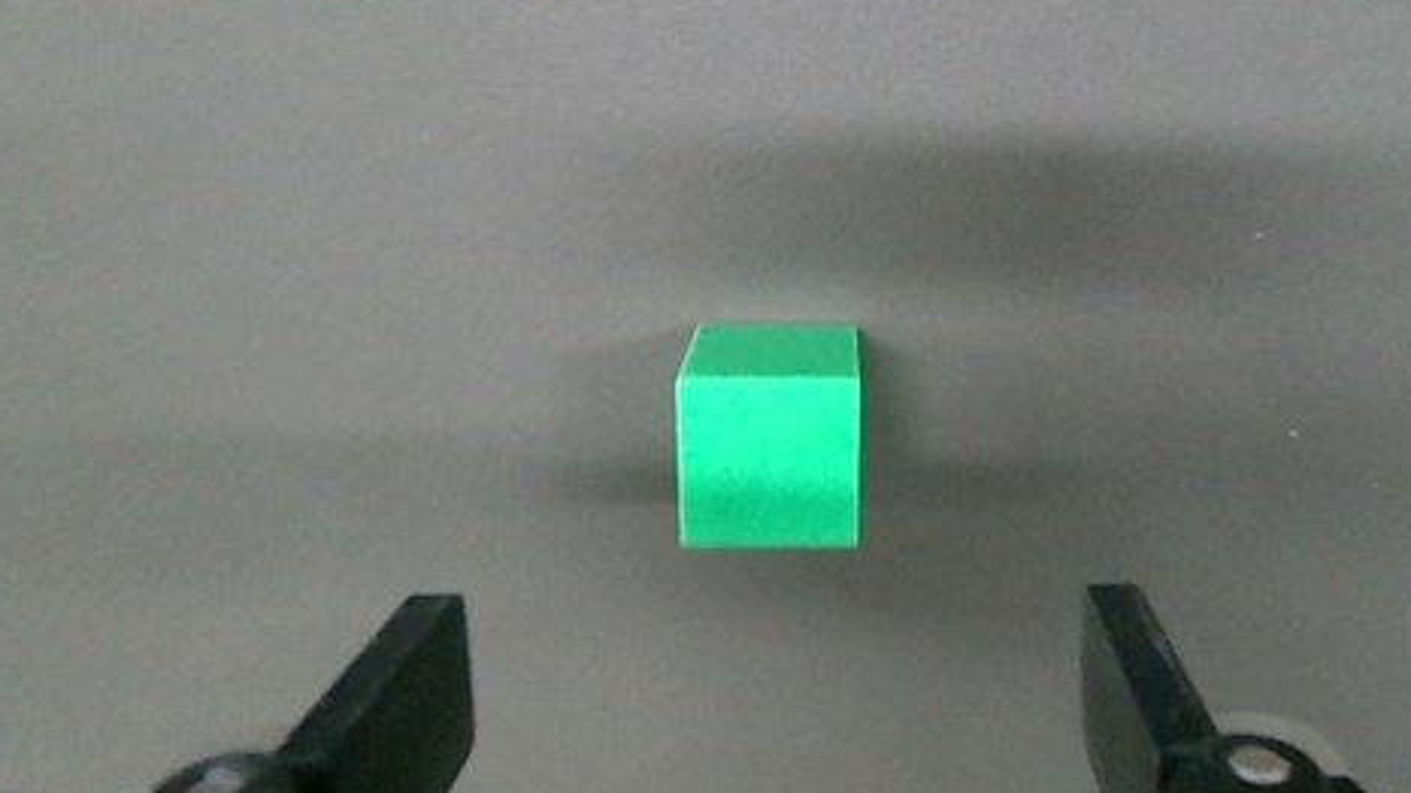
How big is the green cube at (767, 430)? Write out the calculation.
True size ≈ 4.5 cm
Opposite edges: (767, 325), (767, 546)
Apparent size = 546 − 325 = 221 px
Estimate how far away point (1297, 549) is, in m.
0.263
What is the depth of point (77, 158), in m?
0.240
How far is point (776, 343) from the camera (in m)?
0.235
